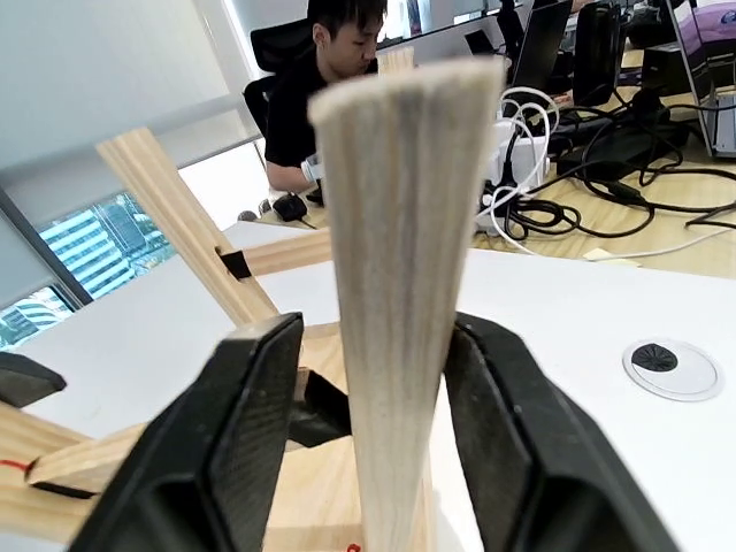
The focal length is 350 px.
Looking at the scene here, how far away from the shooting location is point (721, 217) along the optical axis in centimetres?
37.9

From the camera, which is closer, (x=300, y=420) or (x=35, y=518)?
(x=300, y=420)

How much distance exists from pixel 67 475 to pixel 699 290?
437mm

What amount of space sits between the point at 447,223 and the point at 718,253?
430 mm

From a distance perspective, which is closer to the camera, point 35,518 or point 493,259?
point 35,518

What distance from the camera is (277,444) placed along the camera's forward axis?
8.1cm

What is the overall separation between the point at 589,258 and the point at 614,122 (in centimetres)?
38.6

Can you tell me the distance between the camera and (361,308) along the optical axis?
0.241 feet

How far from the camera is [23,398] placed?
138mm

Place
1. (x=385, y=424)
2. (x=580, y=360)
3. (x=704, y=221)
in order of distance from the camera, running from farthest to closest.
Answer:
1. (x=704, y=221)
2. (x=580, y=360)
3. (x=385, y=424)

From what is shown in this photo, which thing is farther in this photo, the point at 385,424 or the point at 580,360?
the point at 580,360

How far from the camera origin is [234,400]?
0.06 meters

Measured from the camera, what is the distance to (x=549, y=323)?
312mm

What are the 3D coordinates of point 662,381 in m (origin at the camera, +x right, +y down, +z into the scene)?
(0.206, 0.059, 0.243)

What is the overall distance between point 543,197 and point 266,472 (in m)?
0.56

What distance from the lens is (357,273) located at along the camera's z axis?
6.9cm

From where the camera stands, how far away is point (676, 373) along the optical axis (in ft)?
0.81

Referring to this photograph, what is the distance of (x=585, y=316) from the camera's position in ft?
1.01

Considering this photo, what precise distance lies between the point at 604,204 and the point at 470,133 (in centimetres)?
51.8

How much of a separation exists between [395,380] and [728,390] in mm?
277

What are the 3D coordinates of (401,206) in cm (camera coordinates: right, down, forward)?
(0.6, -1.6, 6.1)

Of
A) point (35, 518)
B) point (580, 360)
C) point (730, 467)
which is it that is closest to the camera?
point (35, 518)

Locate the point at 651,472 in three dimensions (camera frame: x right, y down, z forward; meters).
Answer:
(0.167, 0.103, 0.204)
